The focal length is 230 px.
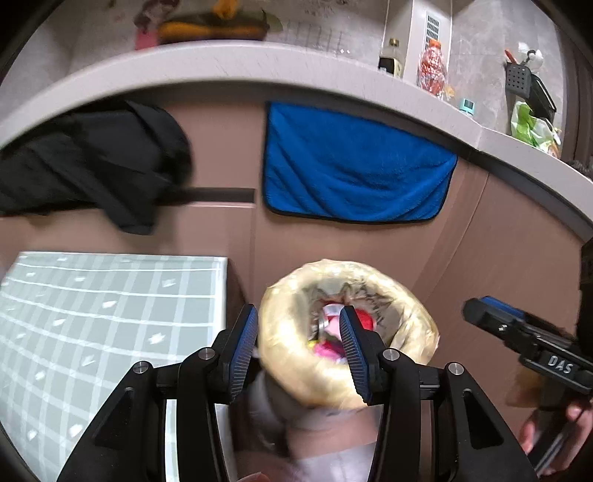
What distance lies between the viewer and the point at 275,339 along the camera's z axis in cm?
26.8

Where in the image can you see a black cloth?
[96, 167]

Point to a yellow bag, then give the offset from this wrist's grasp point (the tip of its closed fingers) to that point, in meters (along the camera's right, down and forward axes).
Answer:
(407, 315), offset (0.178, 0.069, 0.195)

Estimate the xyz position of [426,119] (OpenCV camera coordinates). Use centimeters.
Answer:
(20.5, -20.8, 27.4)

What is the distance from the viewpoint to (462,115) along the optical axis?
271 millimetres

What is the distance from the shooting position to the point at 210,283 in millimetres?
323

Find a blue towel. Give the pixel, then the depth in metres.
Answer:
[355, 167], 0.322 metres

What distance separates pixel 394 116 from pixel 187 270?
1.343 ft

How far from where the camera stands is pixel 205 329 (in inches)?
10.26

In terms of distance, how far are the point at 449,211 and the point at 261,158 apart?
0.406 metres

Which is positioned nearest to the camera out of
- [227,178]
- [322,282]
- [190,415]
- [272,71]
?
[190,415]

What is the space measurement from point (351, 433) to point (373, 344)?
1.599ft

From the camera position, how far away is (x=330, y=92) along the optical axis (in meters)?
0.252

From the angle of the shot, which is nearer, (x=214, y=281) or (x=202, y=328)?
(x=202, y=328)

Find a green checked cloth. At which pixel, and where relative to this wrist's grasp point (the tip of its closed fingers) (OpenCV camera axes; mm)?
(111,315), offset (-264, 57, 103)

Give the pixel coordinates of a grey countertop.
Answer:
[222,59]

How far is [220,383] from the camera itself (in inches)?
2.54

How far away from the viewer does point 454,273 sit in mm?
414

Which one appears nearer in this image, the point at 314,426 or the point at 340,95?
the point at 340,95

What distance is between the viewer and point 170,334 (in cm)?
24.2

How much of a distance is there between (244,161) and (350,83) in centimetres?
18.4

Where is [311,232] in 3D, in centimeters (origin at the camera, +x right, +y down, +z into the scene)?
(2.4, -3.1, 39.1)
